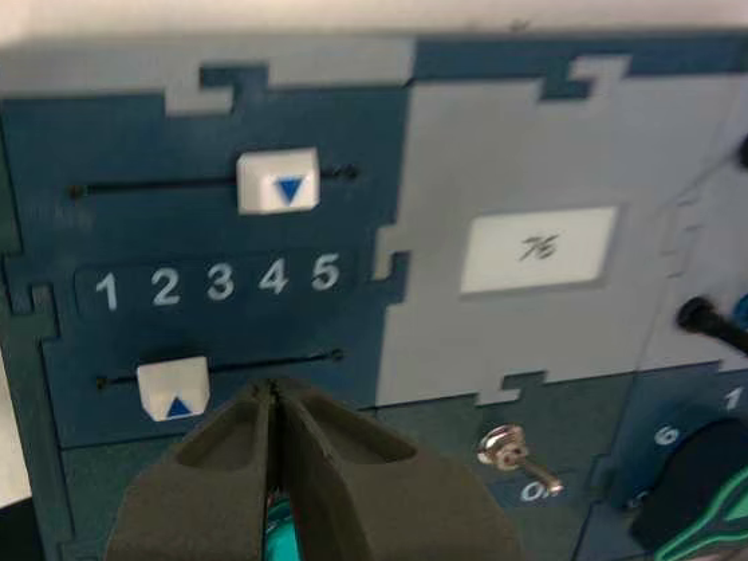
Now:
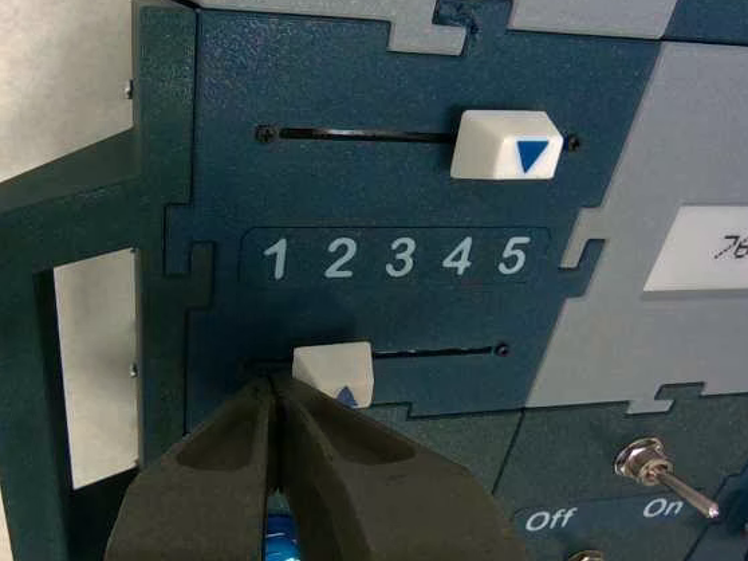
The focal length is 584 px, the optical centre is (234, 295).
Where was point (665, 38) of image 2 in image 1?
[412, 80]
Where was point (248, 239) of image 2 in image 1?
[79, 278]
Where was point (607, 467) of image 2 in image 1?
[470, 456]
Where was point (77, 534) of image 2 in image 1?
out of view
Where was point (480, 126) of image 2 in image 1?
[249, 169]
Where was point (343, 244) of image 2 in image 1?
[165, 276]
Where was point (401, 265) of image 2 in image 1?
[222, 288]
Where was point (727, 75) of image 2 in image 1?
[479, 106]
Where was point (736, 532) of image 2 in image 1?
[619, 509]
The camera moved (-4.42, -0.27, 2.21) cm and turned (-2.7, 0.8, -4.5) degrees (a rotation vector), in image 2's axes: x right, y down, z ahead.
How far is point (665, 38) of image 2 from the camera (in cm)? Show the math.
Same point in image 1: (412, 80)
Lens distortion: small
Without the rotation = (412, 80) rotated by (2.7, -0.8, 4.5) degrees = (424, 64)
Parallax in x = 424 − 665 = -241 px
Pixels from centre = 424 − 234 = 190 px
Depth = (focal length × move right − pixels from centre × move ahead) ÷ parallax = (584 × (-4.42) − 190 × 2.21) ÷ (-241) = (-2581.28 − 419.9) ÷ (-241) = -3001.18 ÷ (-241) = 12.5 cm
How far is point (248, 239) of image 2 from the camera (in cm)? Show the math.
Same point in image 1: (79, 278)
Lens distortion: small
Without the rotation = (79, 278) rotated by (2.7, -0.8, 4.5) degrees = (73, 238)
Parallax in x = 73 − 248 = -175 px
Pixels from centre = 73 − 234 = -161 px
Depth = (focal length × move right − pixels from centre × move ahead) ÷ parallax = (584 × (-4.42) − (-161) × 2.21) ÷ (-175) = (-2581.28 − (-355.81)) ÷ (-175) = -2225.47 ÷ (-175) = 12.7 cm
